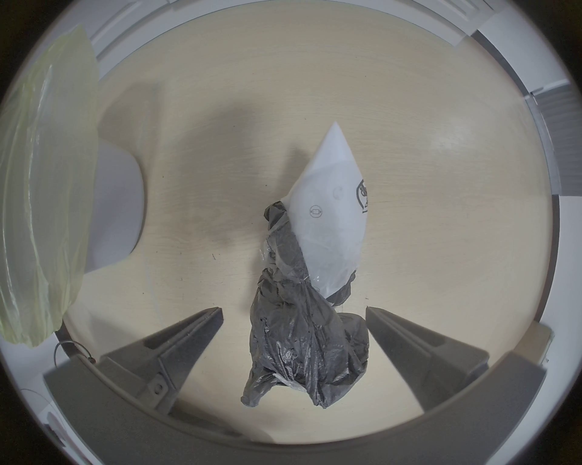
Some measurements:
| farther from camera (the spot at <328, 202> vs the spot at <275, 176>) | The spot at <275, 176> |
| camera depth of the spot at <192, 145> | 0.16 m |
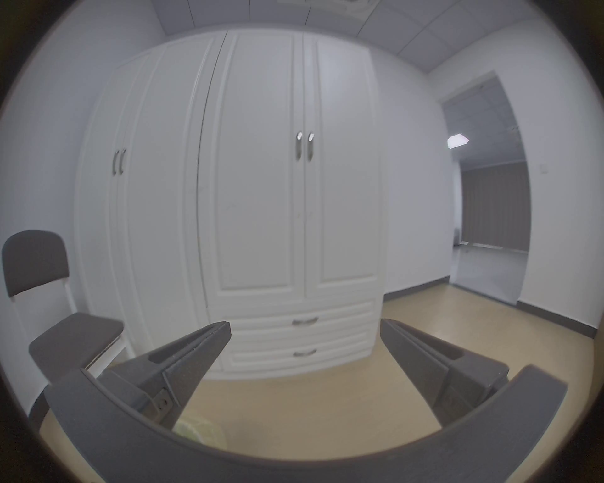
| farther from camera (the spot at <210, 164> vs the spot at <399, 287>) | The spot at <399, 287> |
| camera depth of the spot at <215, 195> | 0.53 m |
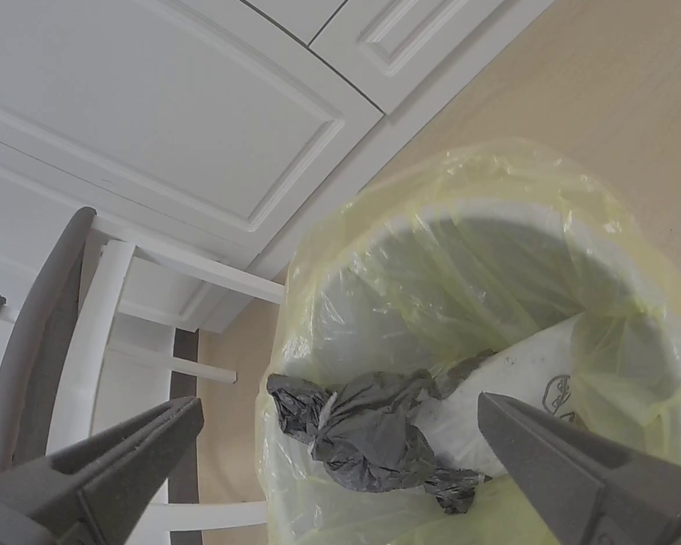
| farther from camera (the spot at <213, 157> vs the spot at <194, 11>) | The spot at <213, 157> |
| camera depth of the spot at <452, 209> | 0.14 m |
